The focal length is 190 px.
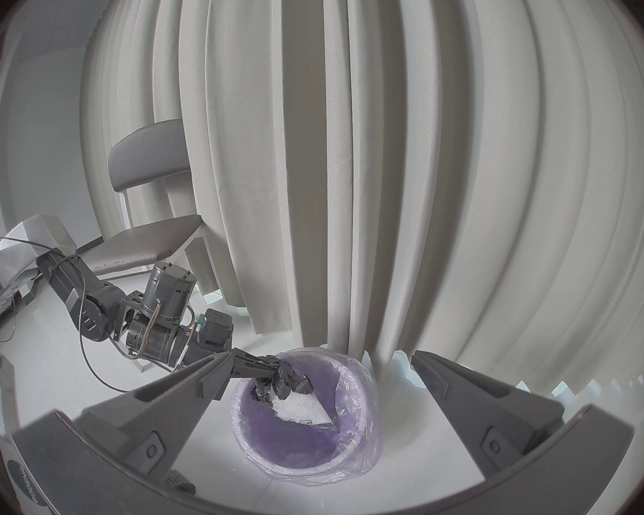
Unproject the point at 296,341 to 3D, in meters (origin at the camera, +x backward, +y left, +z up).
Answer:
(-0.567, 0.078, -0.258)

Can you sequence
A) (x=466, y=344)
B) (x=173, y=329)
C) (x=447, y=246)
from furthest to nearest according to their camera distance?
1. (x=466, y=344)
2. (x=447, y=246)
3. (x=173, y=329)

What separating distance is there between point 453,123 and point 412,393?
68.3 centimetres

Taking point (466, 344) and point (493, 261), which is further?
point (466, 344)

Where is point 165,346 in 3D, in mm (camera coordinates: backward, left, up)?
(-180, 188, -107)

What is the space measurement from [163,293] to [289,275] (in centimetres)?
28.8

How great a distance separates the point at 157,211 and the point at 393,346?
107.3 centimetres

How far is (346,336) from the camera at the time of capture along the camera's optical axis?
46.0 centimetres

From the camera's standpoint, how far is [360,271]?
35.4 centimetres

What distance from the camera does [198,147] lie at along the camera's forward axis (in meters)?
0.495

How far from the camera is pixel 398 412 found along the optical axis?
436 mm

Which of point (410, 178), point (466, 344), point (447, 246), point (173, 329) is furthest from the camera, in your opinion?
point (466, 344)

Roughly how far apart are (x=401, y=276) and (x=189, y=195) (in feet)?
2.588

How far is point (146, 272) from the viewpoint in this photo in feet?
1.167

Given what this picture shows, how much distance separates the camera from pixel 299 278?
44.1 cm

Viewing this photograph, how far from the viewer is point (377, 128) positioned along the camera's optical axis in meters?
0.259

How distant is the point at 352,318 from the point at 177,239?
18.73 inches

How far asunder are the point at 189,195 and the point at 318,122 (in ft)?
1.997

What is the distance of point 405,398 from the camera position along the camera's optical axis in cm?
47.3

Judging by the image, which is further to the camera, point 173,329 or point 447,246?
point 447,246

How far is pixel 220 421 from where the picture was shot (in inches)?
15.65

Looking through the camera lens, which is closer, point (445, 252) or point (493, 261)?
point (493, 261)

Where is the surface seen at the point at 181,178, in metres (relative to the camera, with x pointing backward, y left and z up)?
(-0.615, 0.540, 0.304)
